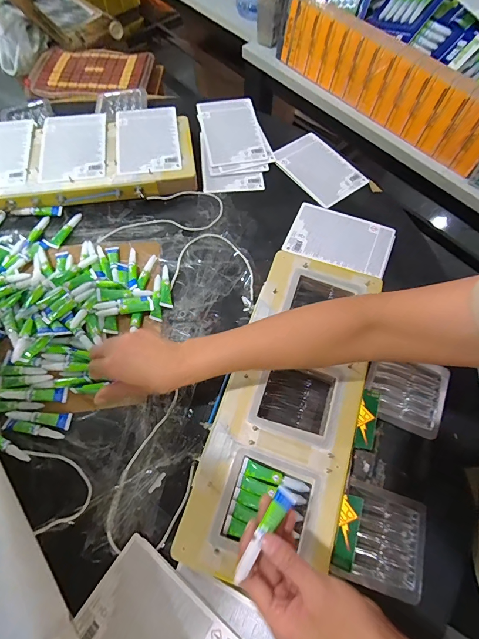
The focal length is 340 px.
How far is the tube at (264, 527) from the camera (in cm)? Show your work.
Edge pixels: (289, 490), (239, 585)
Physical size ≈ 9.2 cm
Size in pixels = √((289 − 239)² + (585 − 490)²) = 107 px
Distance from the camera = focal length × physical size / size in pixels = 340 × 9.2 / 107 = 29.2 cm
